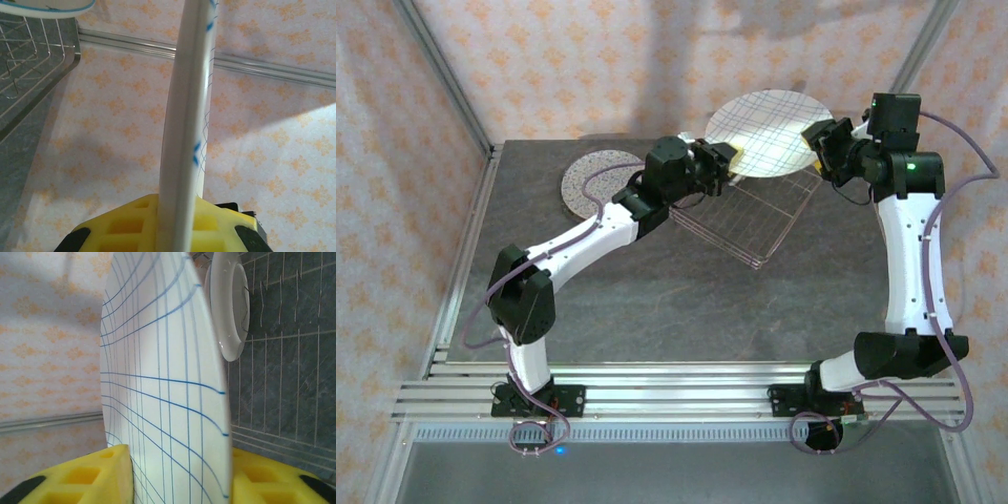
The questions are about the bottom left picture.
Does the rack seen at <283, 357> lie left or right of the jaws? Right
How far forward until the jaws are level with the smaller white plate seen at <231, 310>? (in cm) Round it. Approx. 26cm
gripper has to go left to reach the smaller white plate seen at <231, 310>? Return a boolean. False
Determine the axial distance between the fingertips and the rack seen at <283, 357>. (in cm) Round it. Approx. 32cm
